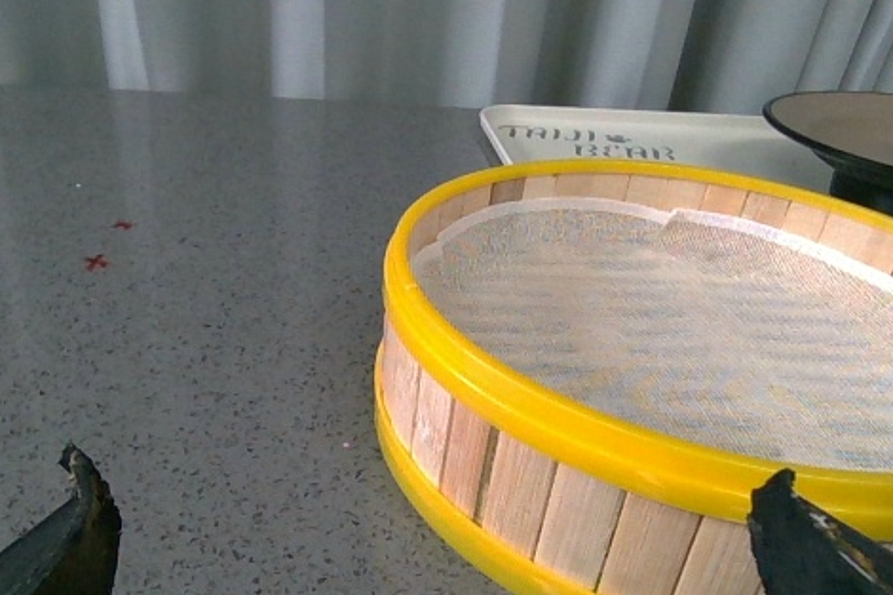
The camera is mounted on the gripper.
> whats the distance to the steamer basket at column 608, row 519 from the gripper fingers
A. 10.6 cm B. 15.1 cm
A
